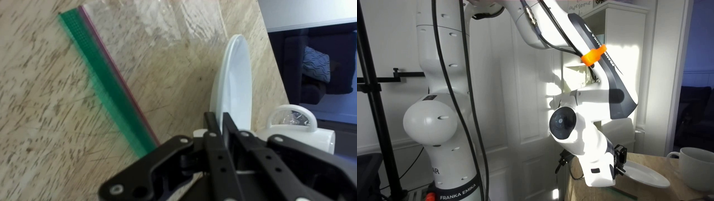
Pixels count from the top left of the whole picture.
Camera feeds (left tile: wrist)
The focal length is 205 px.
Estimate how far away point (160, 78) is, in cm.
19.1
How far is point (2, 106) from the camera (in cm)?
11.0
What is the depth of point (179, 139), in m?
0.119
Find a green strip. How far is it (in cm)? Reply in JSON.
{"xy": [109, 78], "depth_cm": 15.3}
